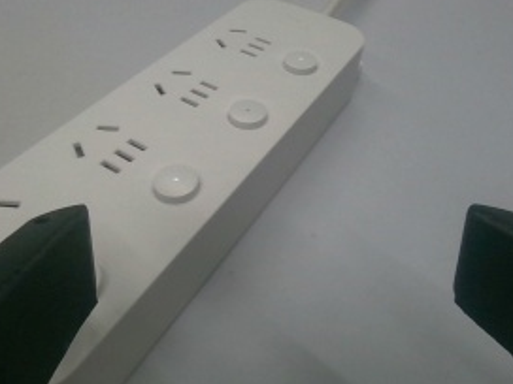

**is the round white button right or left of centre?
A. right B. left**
B

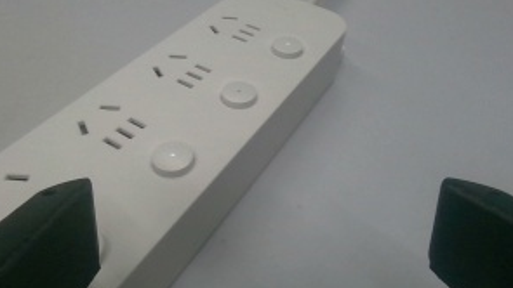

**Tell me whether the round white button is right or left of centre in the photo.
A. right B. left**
B

